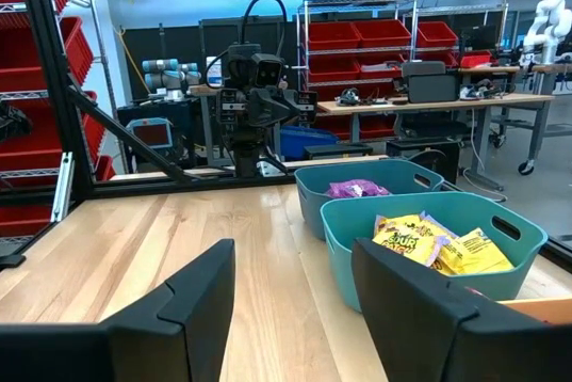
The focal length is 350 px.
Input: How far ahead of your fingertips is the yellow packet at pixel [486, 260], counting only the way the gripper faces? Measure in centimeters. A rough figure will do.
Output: about 21cm
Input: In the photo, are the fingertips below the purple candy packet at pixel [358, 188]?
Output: yes
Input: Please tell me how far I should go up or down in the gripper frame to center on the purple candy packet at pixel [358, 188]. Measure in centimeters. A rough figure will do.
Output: down 12cm
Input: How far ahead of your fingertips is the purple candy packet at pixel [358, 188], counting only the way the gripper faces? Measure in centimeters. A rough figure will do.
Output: about 39cm
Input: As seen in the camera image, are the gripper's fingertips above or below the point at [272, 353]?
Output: above
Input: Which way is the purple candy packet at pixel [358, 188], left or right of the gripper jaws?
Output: right
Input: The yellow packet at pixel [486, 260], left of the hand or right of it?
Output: right
